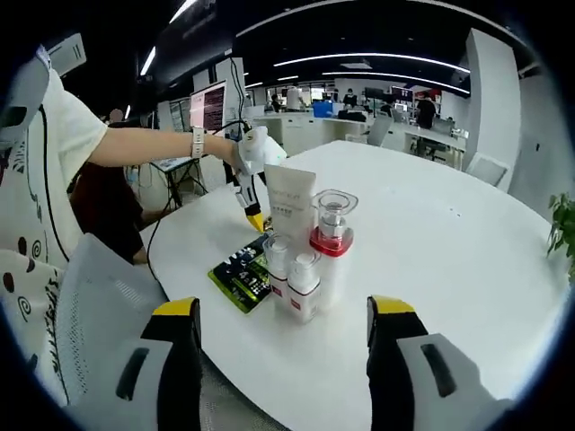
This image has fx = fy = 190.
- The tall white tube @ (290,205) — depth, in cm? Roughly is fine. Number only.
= 19
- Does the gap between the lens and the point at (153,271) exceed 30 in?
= No
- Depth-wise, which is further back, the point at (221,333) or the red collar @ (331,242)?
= point at (221,333)
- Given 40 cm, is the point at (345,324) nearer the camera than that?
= Yes
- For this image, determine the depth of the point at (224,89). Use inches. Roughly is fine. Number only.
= 21
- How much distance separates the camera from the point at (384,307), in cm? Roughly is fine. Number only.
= 9
